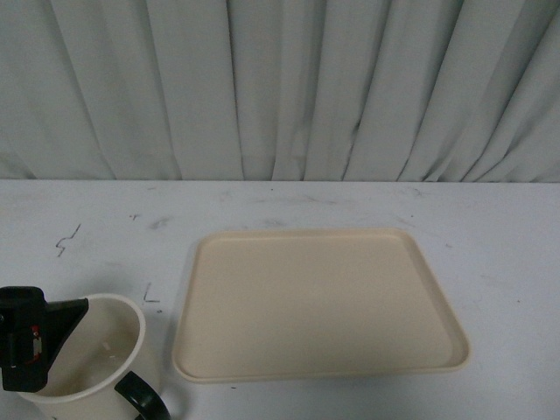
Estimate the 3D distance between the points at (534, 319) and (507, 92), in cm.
34.3
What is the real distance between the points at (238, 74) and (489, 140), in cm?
42.9
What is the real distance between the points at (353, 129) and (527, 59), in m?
0.263
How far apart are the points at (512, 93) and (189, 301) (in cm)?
56.0
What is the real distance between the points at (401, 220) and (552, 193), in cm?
33.5
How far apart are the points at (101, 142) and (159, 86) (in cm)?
14.8
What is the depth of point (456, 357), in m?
0.346
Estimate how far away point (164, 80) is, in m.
0.494
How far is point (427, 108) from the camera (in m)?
0.530
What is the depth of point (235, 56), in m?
0.491
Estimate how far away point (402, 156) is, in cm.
57.9
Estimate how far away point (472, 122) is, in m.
0.533
